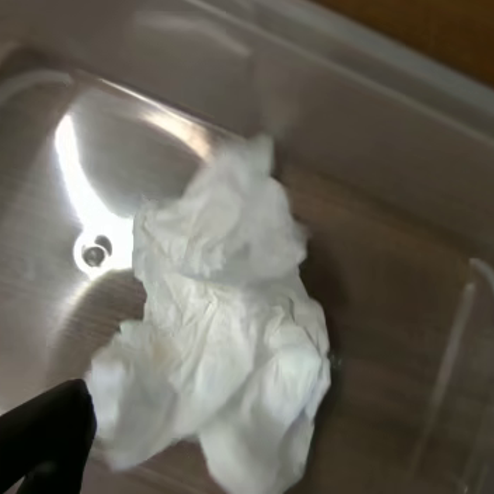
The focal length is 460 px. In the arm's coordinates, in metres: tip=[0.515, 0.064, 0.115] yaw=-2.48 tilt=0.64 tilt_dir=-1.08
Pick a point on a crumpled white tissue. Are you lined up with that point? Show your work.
Crumpled white tissue: pixel (225, 326)
Spot straight below the gripper: (286, 366)
Gap right in the image ≈ -0.023 m
Gap up in the image ≈ 0.016 m
Image right, in the arm's axes = (cos(yaw), sin(yaw)) = (cos(-2.48), sin(-2.48)) = (-0.789, -0.614)
Image up, in the arm's axes = (-sin(yaw), cos(yaw)) = (0.614, -0.789)
Move = gap right · image right + gap up · image up = -0.023 · (-0.789, -0.614) + 0.016 · (0.614, -0.789) = (0.028, 0.001) m
Target = tip + move = (0.515, 0.064) + (0.028, 0.001) = (0.543, 0.065) m
Distance to move = √(0.028² + 0.001²) = 0.028 m
Lined up (within 0.02 m)? 0.028 ≥ 0.02, so no
